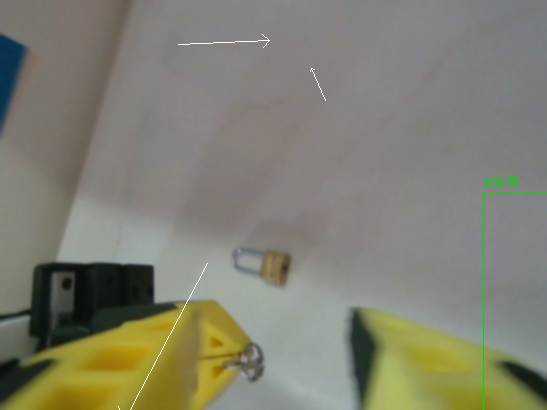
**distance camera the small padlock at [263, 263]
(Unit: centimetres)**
That's 34.1 centimeters.

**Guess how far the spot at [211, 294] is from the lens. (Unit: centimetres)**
I'd estimate 39.0 centimeters.

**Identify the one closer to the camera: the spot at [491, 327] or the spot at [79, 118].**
The spot at [491, 327] is closest.

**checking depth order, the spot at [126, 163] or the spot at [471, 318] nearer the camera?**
The closer one is the spot at [471, 318].

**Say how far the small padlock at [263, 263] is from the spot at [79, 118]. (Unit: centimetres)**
Somewhere around 56.7 centimeters.

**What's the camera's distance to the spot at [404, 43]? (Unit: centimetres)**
31.3 centimeters.

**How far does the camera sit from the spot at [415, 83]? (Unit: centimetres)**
Close to 29.9 centimeters.

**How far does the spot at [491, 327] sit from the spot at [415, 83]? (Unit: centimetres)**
approx 20.7 centimeters

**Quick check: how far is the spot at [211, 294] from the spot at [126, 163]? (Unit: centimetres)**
Close to 30.1 centimeters.

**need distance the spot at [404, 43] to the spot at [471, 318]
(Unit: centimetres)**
About 24.5 centimeters apart.

